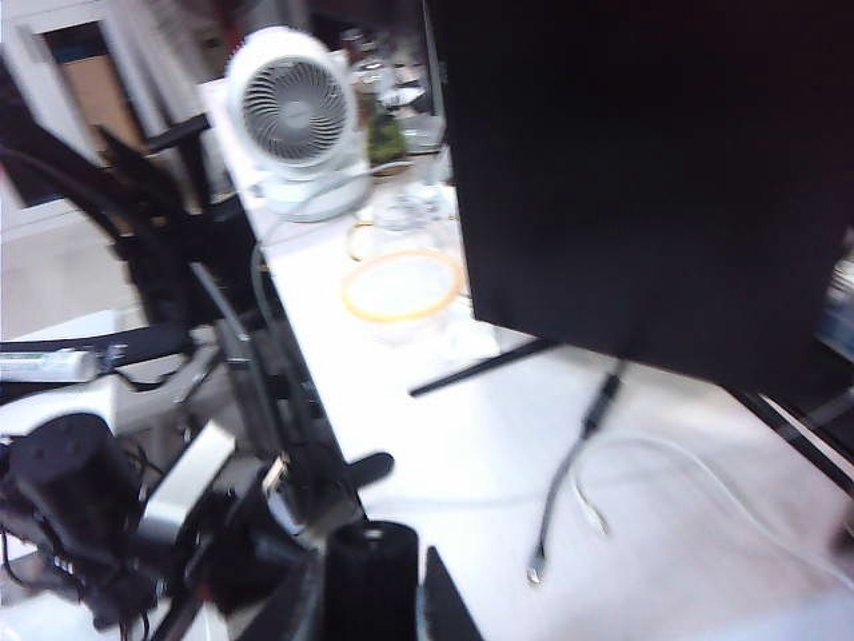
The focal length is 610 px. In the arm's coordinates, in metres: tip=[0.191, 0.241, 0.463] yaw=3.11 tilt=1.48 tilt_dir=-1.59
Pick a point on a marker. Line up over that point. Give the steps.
Marker: at (370, 565)
Where the gripper would land: (378, 554)
Gap right in the picture ~ 0.000 m
Gap up in the picture ~ -0.005 m
Picture right, in the arm's axes = (cos(yaw), sin(yaw)) = (cos(3.11), sin(3.11)) = (-1.000, 0.032)
Picture up, in the arm's axes = (-sin(yaw), cos(yaw)) = (-0.032, -1.000)
Move = gap right * picture right + gap up * picture up = 0.000 * (-1.000, 0.032) + (-0.005) * (-0.032, -1.000) = (0.000, 0.005) m
New position = tip + move = (0.191, 0.241) + (0.000, 0.005) = (0.191, 0.246) m
Distance to move = sqrt(0.000**2 + 0.005**2) = 0.005 m
Lined up before moving (within 0.02 m)? 0.005 < 0.02, so yes
